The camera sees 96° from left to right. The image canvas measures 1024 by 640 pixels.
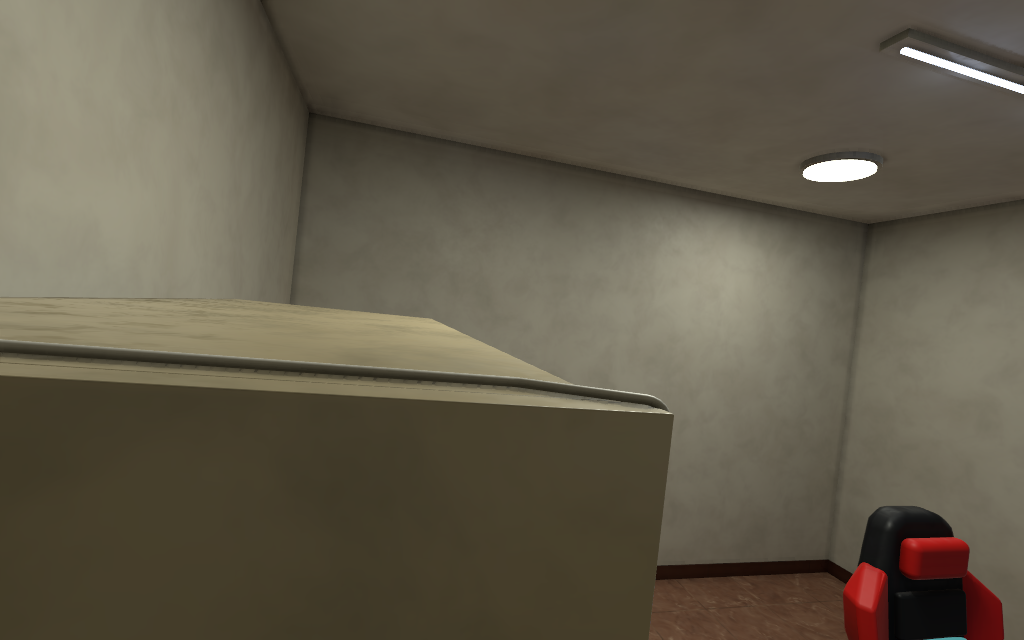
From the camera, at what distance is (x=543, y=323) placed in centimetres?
273.4

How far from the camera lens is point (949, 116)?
5.700 ft

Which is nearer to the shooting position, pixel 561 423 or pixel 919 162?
pixel 561 423

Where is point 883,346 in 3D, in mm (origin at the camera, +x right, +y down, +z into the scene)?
(2487, 177, 3126)

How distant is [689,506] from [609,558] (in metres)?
3.24

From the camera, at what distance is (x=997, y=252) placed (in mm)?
2585

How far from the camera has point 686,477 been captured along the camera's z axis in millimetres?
3021

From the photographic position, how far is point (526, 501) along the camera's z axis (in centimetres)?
18.8

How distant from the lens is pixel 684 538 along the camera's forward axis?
3036 mm

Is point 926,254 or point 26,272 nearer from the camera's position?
point 26,272

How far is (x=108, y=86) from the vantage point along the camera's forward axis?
79.2 cm

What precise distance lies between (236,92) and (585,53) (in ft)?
3.63

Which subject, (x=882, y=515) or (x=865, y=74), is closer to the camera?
(x=882, y=515)

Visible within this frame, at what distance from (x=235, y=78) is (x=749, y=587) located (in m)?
3.76

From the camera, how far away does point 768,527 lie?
10.503 ft

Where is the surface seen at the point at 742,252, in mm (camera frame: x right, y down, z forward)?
(1509, -442, 3057)

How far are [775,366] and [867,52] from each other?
7.190 ft

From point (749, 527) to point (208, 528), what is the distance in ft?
12.15

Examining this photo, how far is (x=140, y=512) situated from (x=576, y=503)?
0.509 feet

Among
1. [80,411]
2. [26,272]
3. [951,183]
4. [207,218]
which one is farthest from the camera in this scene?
[951,183]

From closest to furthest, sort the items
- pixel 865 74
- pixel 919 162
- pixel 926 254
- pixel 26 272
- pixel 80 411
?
pixel 80 411
pixel 26 272
pixel 865 74
pixel 919 162
pixel 926 254

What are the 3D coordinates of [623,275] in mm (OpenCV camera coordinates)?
(680, -272, 2850)

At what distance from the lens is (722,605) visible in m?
2.78
